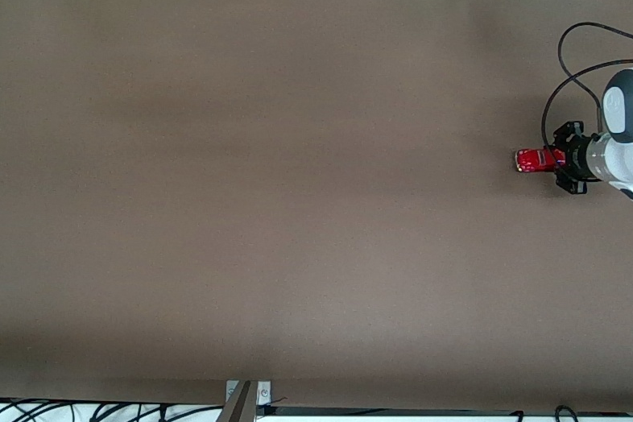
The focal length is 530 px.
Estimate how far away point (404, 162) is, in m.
1.100
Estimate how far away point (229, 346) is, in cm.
98.5
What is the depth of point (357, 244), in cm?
104.6
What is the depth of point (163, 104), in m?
1.145
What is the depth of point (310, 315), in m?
1.000
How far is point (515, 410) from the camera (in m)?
0.957
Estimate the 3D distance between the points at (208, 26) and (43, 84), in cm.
38.8
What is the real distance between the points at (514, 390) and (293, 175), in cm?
57.0
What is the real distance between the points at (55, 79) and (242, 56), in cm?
41.9
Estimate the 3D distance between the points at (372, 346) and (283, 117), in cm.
49.2
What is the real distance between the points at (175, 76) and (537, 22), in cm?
83.6
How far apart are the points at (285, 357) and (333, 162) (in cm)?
39.7
